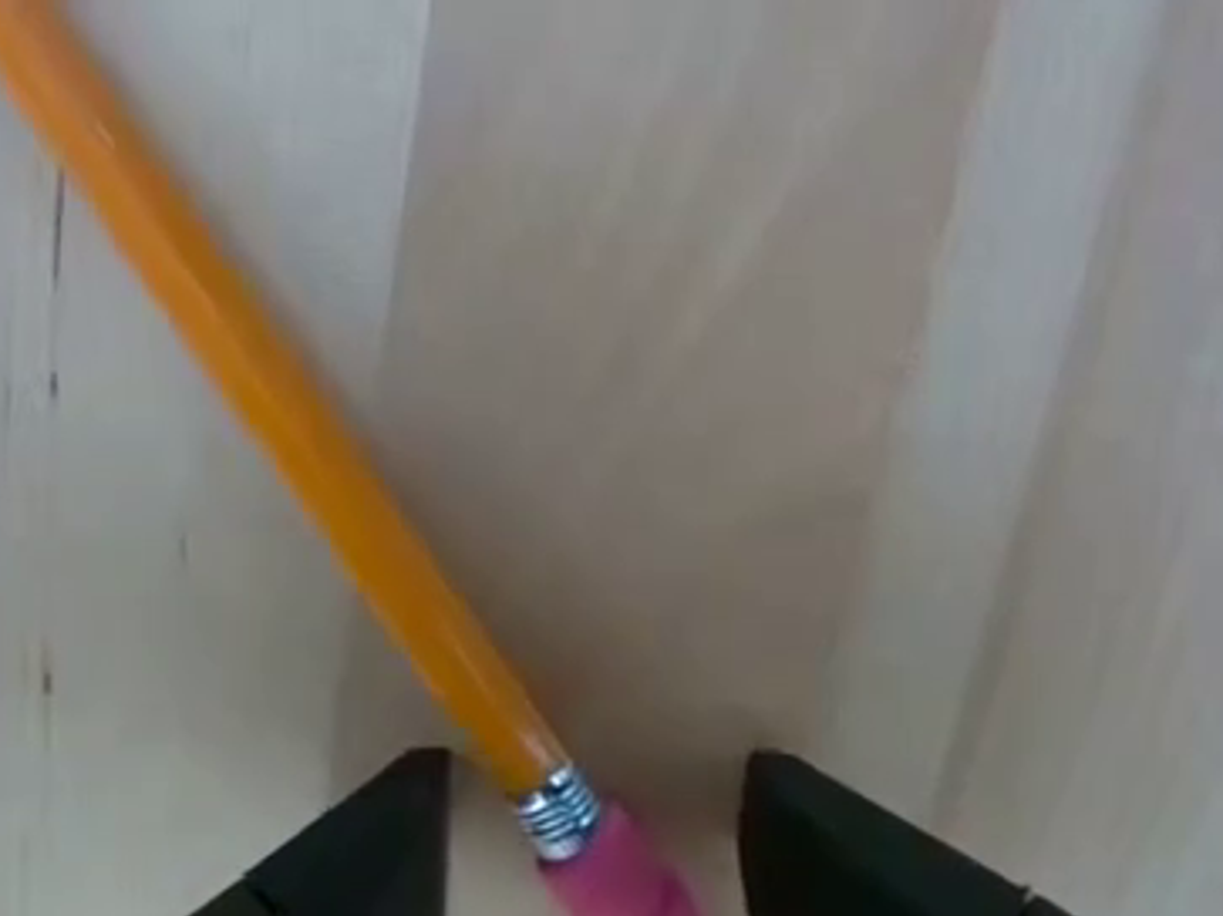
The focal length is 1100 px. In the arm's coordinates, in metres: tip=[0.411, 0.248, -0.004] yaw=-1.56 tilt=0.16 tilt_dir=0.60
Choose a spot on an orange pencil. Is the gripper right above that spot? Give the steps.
Orange pencil: pixel (257, 426)
Where the gripper would land: (602, 807)
Offset right in the image ≈ -0.031 m
Offset up in the image ≈ 0.038 m
Image right, in the arm's axes = (cos(yaw), sin(yaw)) = (cos(-1.56), sin(-1.56)) = (0.011, -1.000)
Image up, in the arm's axes = (-sin(yaw), cos(yaw)) = (1.000, 0.011)
Move = offset right × image right + offset up × image up = -0.031 × (0.011, -1.000) + 0.038 × (1.000, 0.011) = (0.038, 0.031) m
Goal = tip + move = (0.411, 0.248) + (0.038, 0.031) = (0.449, 0.279) m
Distance to move = √(0.038² + 0.031²) = 0.049 m
Lined up (within 0.02 m)? 0.049 ≥ 0.02, so no
